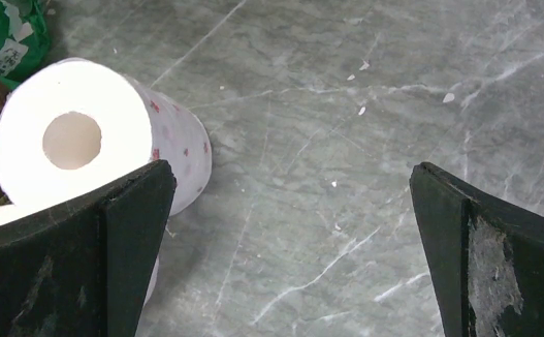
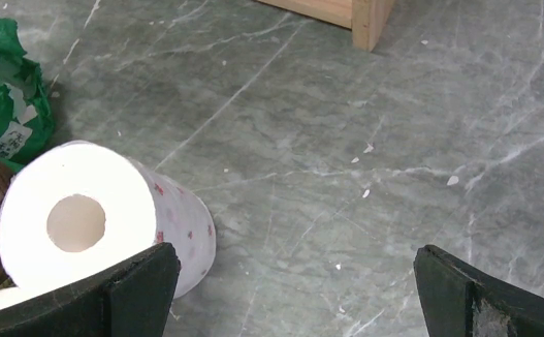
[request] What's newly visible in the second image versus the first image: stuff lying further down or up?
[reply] up
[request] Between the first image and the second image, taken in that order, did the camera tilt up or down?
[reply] up
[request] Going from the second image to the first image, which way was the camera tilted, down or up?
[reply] down
